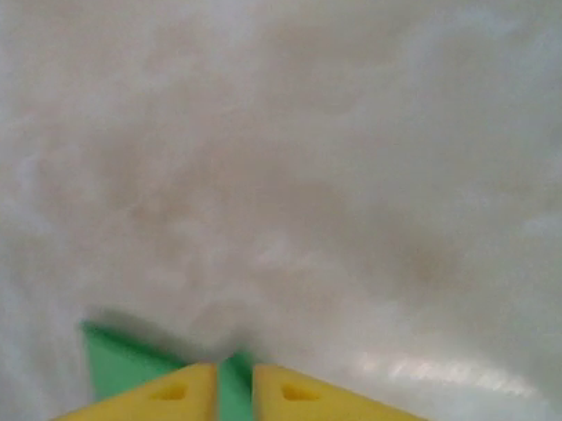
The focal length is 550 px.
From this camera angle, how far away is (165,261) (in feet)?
0.496

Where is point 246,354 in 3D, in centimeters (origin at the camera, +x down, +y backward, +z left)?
(3.7, -14.0, 0.9)

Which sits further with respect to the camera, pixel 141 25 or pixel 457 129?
pixel 141 25

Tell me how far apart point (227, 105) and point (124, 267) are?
0.069m

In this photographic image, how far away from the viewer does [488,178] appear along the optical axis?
0.092 metres

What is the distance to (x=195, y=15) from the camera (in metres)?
0.121

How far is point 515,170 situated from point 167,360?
0.115m

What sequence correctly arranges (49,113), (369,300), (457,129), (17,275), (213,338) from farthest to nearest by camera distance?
(17,275)
(49,113)
(213,338)
(369,300)
(457,129)

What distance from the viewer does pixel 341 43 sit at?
0.332ft

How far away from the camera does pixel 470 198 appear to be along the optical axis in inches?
3.74

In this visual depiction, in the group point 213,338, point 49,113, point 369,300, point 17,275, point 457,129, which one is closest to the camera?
point 457,129

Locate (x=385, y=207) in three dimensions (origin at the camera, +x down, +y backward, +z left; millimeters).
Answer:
(-1, -105, -20)

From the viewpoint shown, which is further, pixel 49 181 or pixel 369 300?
pixel 49 181

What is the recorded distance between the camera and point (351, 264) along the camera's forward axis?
4.47 inches

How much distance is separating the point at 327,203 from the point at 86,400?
5.71 inches

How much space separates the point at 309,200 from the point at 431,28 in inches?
1.65

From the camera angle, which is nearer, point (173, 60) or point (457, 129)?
point (457, 129)

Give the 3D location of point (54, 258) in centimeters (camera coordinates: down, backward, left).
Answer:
(1.8, -19.2, 8.2)

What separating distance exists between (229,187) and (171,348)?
6.0cm

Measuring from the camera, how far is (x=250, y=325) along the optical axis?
13.7cm

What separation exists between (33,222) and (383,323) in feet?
0.460

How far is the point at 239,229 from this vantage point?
0.130 m

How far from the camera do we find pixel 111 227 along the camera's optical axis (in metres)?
0.164
